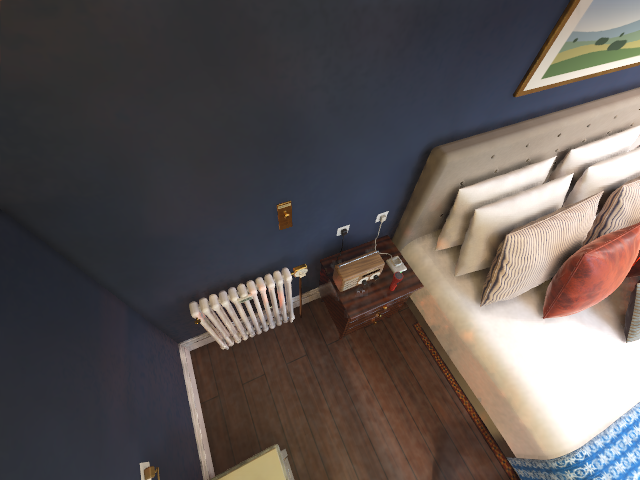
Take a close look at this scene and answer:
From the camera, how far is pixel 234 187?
111.1 centimetres

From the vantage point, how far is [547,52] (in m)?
1.237

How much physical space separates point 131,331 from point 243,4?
1.365 meters

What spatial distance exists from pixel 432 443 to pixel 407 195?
1.577 meters

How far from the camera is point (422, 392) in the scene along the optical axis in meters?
2.015

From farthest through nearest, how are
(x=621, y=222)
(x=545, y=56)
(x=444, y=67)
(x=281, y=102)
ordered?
(x=621, y=222)
(x=545, y=56)
(x=444, y=67)
(x=281, y=102)

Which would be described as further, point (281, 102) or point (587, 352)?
point (587, 352)

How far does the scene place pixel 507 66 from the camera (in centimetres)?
123.2

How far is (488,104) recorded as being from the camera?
1378mm

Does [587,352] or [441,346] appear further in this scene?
[441,346]

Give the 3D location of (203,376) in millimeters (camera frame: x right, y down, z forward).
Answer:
(-803, 941, 2006)

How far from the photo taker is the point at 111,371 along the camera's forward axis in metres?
1.070

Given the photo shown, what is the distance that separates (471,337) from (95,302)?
1820 millimetres

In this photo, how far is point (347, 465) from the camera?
176.8 centimetres

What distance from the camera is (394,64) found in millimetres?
989

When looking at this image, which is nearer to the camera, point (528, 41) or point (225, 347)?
point (528, 41)

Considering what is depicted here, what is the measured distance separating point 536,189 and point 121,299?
2.189m

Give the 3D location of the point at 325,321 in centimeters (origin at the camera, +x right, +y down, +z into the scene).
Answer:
(4.3, 63.4, 226.4)

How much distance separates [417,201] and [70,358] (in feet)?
5.242

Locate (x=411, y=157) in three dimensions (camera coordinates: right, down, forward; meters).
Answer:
(0.455, -0.410, 1.446)

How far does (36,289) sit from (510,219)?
1.975 metres

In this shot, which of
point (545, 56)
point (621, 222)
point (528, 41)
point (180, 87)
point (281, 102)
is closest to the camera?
point (180, 87)

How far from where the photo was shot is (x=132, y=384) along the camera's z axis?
1186mm
